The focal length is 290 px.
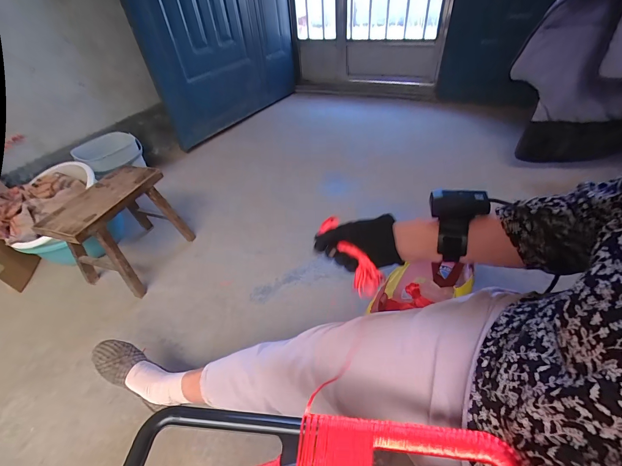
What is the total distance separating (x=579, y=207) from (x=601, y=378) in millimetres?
224

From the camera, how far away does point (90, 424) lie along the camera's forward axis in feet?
2.421

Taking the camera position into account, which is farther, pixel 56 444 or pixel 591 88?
pixel 591 88

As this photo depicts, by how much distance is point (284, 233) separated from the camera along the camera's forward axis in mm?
1104

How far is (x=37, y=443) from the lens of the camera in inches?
27.93

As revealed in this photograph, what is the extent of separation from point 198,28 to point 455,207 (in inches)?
70.46

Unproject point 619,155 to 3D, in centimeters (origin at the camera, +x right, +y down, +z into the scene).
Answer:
(115.2, -29.2, 109.8)

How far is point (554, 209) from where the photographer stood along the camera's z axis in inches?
13.51

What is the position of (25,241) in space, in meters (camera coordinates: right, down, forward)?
(-0.974, 0.029, 1.001)

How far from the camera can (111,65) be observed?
137.7 centimetres

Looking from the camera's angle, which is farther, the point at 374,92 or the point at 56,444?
the point at 374,92

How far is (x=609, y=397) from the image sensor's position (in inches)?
6.52

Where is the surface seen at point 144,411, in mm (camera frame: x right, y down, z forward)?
(-434, 464, 764)

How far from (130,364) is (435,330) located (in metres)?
0.678

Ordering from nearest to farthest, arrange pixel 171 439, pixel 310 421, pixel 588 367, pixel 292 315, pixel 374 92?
pixel 588 367, pixel 310 421, pixel 171 439, pixel 292 315, pixel 374 92

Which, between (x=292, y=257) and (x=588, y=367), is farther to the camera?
(x=292, y=257)

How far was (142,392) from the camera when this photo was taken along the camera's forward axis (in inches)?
26.40

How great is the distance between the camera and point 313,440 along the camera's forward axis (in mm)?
256

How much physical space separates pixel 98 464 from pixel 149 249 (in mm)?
701

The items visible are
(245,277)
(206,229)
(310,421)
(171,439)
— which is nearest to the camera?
(310,421)

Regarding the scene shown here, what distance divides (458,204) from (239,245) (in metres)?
0.887

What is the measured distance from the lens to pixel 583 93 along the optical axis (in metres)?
1.074

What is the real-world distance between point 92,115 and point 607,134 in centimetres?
228.3
